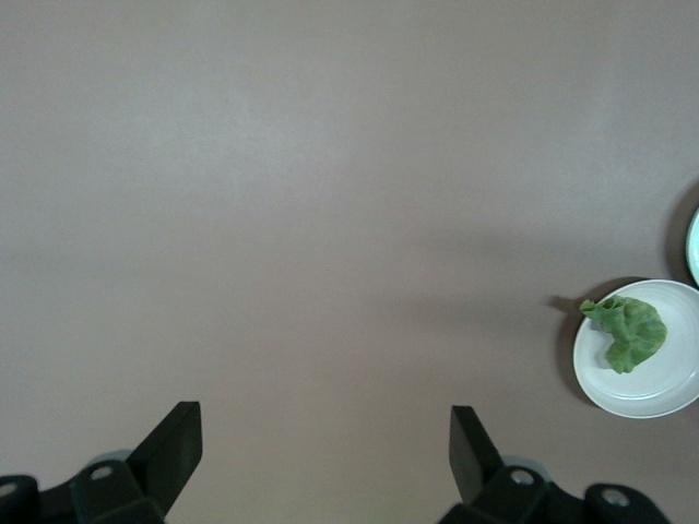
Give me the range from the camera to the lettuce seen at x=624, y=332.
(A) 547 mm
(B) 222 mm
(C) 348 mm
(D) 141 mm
(A)
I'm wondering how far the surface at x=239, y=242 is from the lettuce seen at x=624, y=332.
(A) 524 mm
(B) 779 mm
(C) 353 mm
(A)
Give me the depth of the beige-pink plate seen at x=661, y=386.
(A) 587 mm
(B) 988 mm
(A)
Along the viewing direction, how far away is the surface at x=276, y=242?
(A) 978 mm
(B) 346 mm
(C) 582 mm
(C)
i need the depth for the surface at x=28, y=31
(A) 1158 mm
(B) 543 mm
(B)
